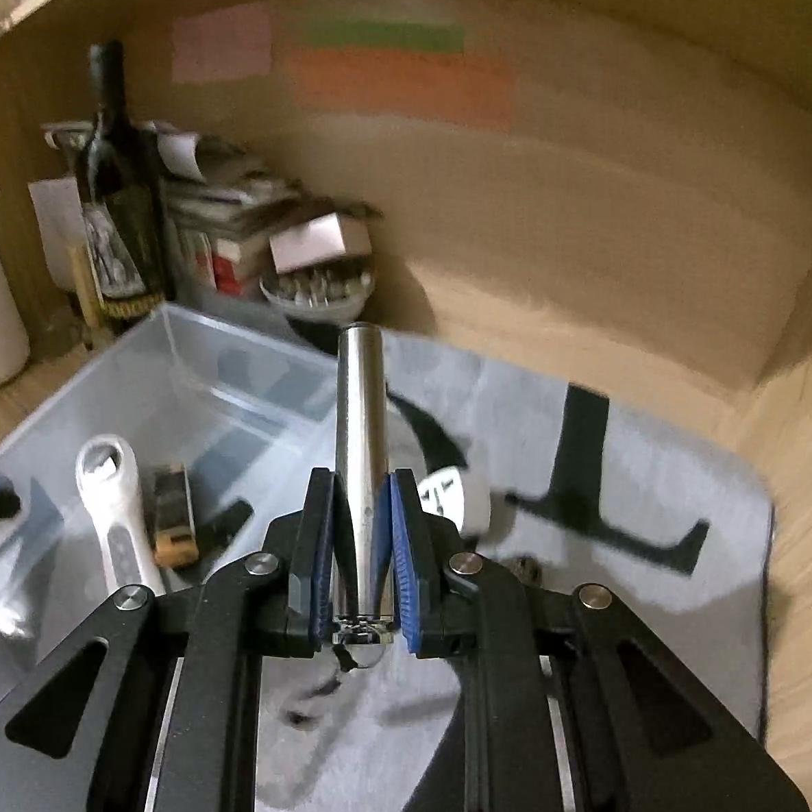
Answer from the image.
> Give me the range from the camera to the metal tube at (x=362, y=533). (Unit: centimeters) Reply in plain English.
From the lens, the metal tube at (x=362, y=533) is about 10.7 centimeters away.
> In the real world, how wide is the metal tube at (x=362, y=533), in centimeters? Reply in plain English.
The width across the metal tube at (x=362, y=533) works out to 1.3 centimeters.
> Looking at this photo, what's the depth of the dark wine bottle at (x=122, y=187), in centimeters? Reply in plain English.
The distance from the camera to the dark wine bottle at (x=122, y=187) is 27.4 centimeters.
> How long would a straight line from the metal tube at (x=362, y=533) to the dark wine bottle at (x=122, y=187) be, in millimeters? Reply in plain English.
Straight-line distance, the metal tube at (x=362, y=533) to the dark wine bottle at (x=122, y=187): 319 millimeters.
